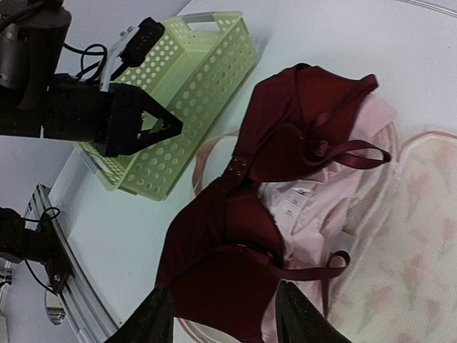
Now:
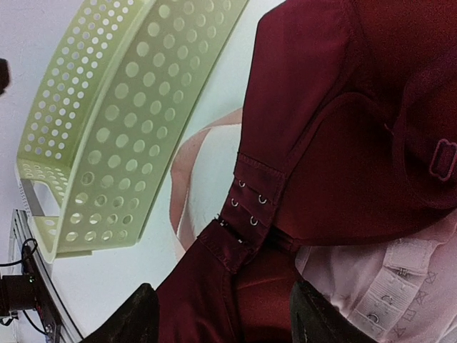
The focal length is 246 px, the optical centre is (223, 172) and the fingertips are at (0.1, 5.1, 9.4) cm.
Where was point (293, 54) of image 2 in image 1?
[266, 104]
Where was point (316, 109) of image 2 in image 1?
[271, 128]
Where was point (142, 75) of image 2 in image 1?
[190, 99]
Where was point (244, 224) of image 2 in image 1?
[233, 175]
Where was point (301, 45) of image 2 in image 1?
[270, 100]
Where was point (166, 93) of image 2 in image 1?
[199, 111]
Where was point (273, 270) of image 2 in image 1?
[245, 194]
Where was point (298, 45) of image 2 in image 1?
[269, 100]
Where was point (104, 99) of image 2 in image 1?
[168, 106]
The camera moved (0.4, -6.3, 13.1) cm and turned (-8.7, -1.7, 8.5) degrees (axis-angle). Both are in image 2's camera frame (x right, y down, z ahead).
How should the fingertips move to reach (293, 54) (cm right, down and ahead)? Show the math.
In image 1: (266, 104)
Lens distortion: too large to triangulate
Depth by eye: about 10.1 cm
Right of the camera: about 3.2 cm
Down from the camera: about -5.4 cm
From the fingertips = (right, down, depth) - fingertips = (3.2, -5.4, 10.1) - (0.1, 5.1, 9.4) = (3.1, -10.5, 0.7) cm
Between the fingers? no
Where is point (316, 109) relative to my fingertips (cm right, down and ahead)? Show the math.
In image 1: (271, 128)
Lens distortion: too large to triangulate
Depth by eye: about 9.8 cm
Right of the camera: about 4.0 cm
Down from the camera: about -2.7 cm
From the fingertips = (right, down, depth) - fingertips = (4.0, -2.7, 9.8) - (0.1, 5.1, 9.4) = (3.9, -7.8, 0.4) cm
Between the fingers? no
